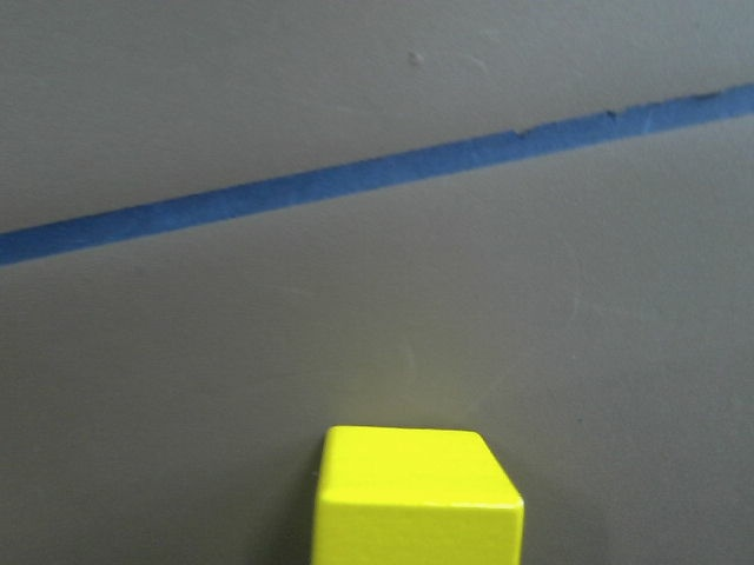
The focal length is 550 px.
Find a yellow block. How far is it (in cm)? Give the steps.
Position in the image: (407, 497)
Edges: (317, 495), (518, 495)
Apparent size = 518 - 317 = 201 px
True size ≈ 4.9 cm
Distance = focal length * true size / apparent size = 550 * 4.9 / 201 = 13.4 cm
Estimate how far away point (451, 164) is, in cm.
17.6
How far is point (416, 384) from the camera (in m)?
0.179
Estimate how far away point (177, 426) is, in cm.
17.6
